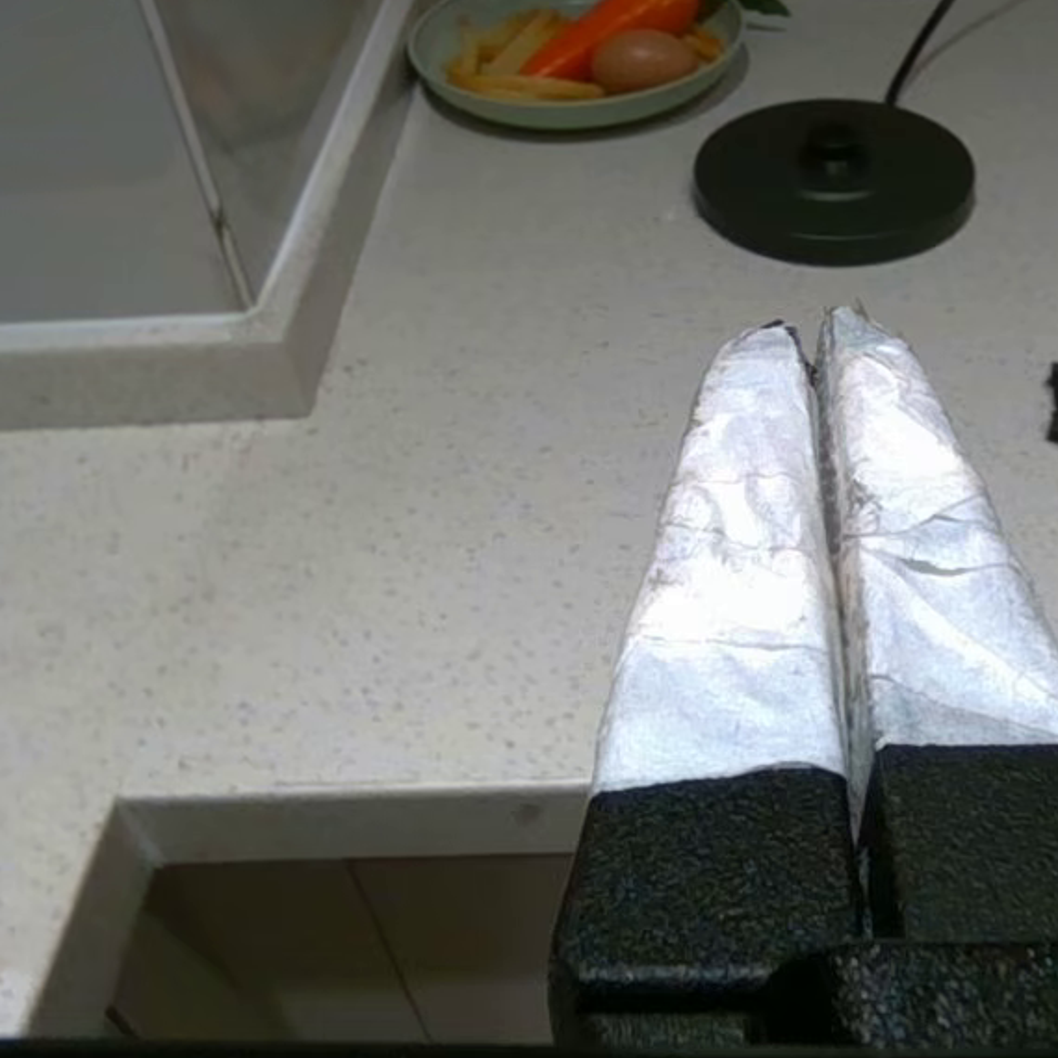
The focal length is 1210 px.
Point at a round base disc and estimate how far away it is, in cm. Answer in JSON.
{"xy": [834, 175], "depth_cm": 60.8}
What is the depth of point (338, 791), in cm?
37.5
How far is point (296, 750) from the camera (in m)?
0.39
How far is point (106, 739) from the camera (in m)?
0.39
